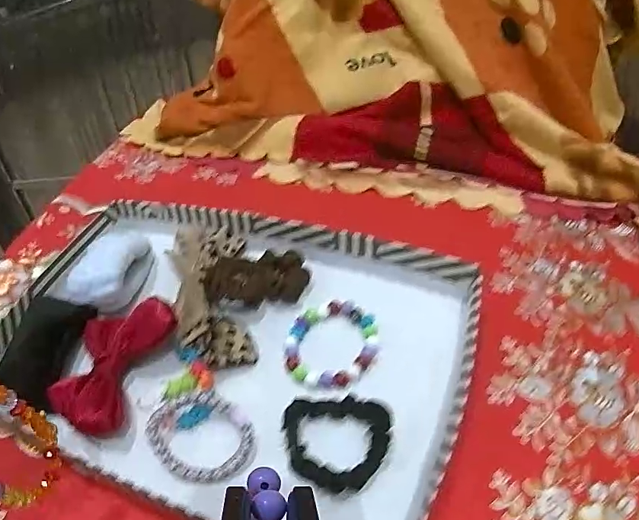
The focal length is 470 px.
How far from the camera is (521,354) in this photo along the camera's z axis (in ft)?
1.020

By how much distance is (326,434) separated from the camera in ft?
0.859

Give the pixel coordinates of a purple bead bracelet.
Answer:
(267,505)

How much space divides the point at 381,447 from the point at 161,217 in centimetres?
28.0

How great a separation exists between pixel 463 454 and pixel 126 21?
2.815 ft

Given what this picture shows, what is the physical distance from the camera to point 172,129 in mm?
571

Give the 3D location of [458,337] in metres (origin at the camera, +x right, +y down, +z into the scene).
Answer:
(0.098, 0.050, 0.317)

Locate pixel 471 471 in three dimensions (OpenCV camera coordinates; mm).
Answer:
(93, 118, 245)

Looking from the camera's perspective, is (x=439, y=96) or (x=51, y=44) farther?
(x=51, y=44)

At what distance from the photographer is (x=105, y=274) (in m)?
0.316

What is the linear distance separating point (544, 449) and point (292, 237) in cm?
23.9

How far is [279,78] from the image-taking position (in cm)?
55.0

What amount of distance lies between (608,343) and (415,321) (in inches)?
6.39

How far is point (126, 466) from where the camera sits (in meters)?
0.246

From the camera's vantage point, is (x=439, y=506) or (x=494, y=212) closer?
(x=439, y=506)

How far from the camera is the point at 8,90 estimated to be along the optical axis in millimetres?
875

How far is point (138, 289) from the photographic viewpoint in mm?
353

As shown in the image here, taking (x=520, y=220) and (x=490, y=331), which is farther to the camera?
(x=520, y=220)
